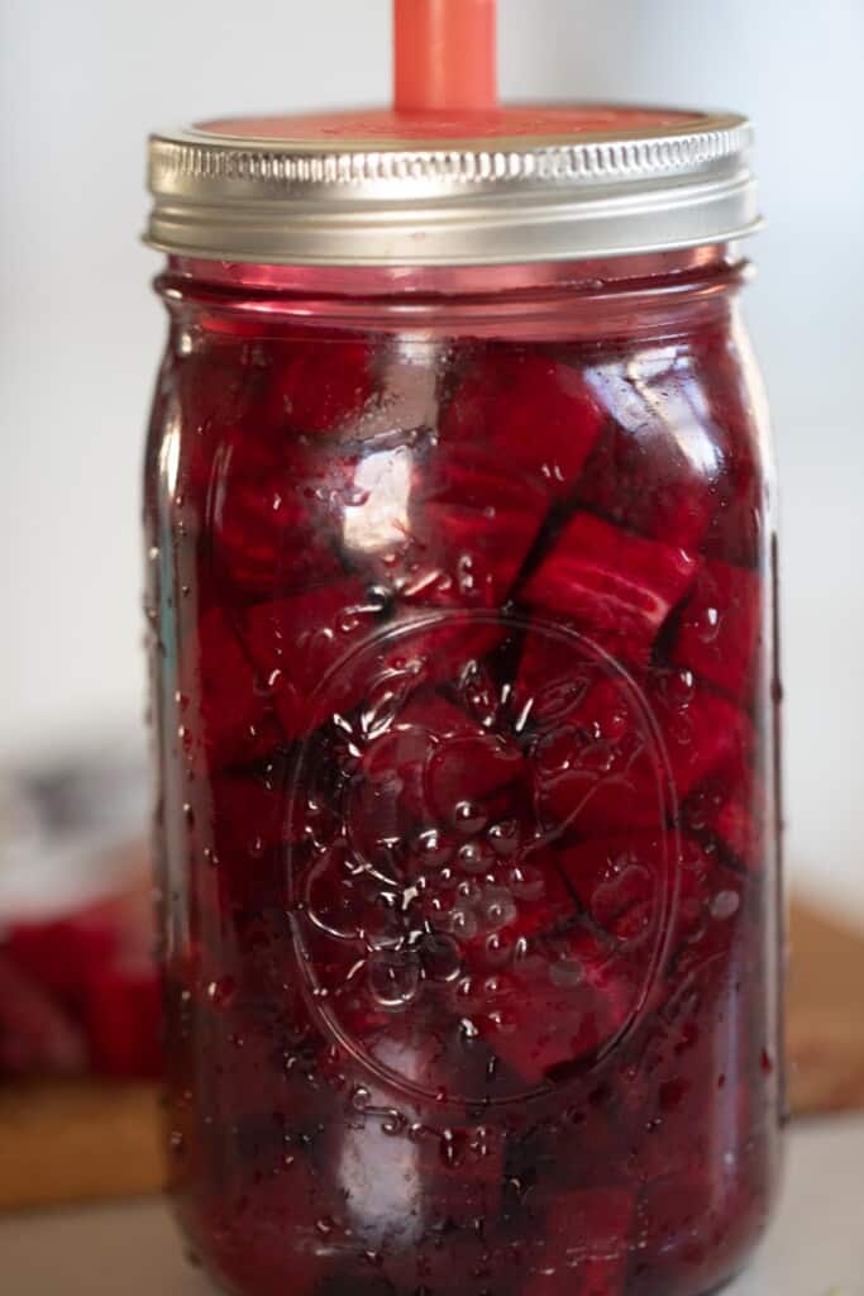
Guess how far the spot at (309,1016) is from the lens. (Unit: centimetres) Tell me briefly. About 46.6 centimetres.
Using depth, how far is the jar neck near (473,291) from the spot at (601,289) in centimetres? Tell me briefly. Roughly 2.0 centimetres.
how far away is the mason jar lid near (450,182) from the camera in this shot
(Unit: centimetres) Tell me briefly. 43.5 centimetres from the camera.
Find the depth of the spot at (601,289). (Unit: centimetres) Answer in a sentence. Its depth is about 44.8 centimetres.
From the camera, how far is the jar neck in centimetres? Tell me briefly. Roughly 44.4 centimetres.
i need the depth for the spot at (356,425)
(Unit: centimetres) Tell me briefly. 44.7 centimetres.
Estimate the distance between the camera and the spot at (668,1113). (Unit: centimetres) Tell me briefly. Maybe 47.4 centimetres.
